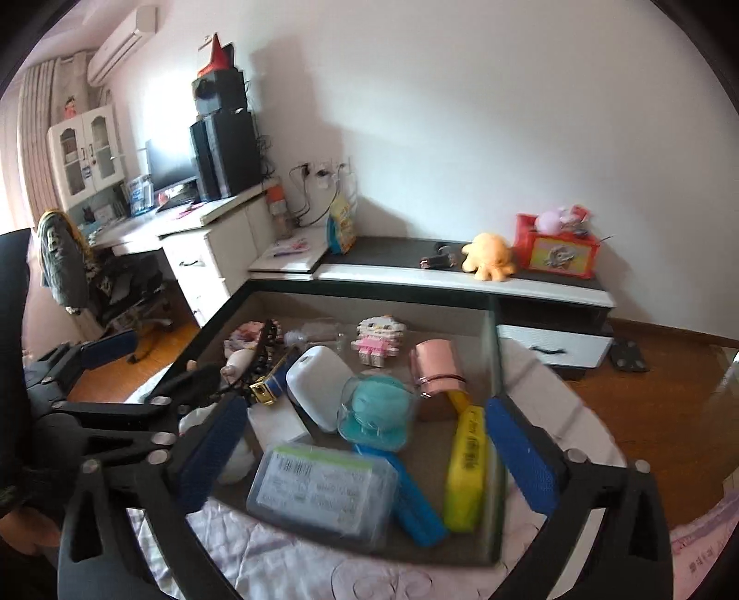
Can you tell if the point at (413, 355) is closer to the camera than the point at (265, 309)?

Yes

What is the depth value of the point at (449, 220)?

116.7 centimeters

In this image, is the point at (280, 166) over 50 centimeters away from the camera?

Yes

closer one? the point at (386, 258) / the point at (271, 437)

The point at (271, 437)

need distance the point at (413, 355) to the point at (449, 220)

109.1 centimeters

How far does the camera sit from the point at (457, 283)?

93.4 centimeters

